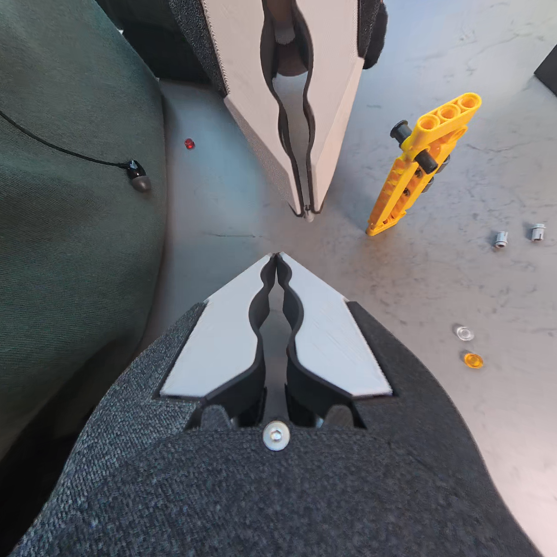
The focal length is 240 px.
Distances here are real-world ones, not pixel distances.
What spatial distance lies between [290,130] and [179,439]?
0.727 feet

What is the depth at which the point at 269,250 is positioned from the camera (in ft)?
0.584

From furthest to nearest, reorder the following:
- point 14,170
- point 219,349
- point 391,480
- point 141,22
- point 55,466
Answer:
1. point 141,22
2. point 55,466
3. point 14,170
4. point 219,349
5. point 391,480

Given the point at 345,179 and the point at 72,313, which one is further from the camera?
the point at 345,179

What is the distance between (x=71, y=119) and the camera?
143mm

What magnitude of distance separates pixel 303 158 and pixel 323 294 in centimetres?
14.0

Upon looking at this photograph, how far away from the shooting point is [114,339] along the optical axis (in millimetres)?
150

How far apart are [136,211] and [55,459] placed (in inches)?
6.26

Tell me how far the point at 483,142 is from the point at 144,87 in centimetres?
27.1

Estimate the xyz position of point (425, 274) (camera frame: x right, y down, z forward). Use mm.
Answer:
(96, -3, 158)

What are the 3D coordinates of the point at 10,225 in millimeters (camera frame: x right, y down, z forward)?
(-122, -24, 111)

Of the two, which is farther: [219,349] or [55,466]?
[55,466]

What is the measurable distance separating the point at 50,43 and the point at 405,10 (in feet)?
0.915

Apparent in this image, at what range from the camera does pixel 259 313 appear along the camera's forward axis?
0.101 m

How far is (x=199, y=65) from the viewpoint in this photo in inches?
8.60

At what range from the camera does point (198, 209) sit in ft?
0.643

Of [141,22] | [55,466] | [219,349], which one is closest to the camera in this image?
[219,349]

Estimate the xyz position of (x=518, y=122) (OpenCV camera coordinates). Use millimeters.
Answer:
(175, -113, 175)

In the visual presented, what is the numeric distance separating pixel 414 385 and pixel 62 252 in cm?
16.7

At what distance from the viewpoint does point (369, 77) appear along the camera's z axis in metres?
0.205

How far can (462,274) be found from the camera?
154 millimetres

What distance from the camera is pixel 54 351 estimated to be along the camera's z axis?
0.403ft

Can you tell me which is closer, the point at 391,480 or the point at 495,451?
the point at 391,480
